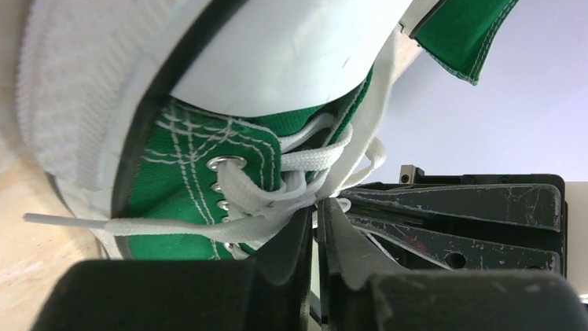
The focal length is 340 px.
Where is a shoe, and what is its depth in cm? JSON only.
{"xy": [187, 170], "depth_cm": 8.2}
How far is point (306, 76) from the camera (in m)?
0.070
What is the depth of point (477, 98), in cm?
66.1
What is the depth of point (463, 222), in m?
0.168
